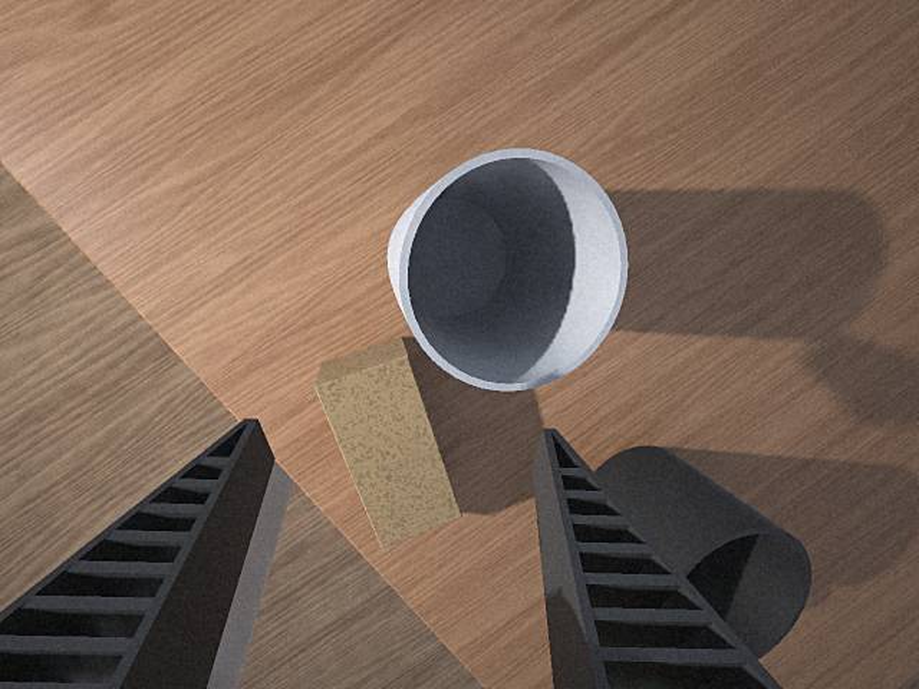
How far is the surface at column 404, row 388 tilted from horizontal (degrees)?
0°

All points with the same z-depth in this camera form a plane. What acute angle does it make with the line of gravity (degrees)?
72°

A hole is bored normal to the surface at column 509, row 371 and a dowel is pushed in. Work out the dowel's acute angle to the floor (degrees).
0°

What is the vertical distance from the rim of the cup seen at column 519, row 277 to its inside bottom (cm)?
12 centimetres

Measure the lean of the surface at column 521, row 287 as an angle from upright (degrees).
2°

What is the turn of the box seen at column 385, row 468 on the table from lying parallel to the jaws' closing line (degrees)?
71°

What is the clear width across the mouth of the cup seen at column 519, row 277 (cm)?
8 centimetres

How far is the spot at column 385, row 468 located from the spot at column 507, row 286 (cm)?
13 centimetres

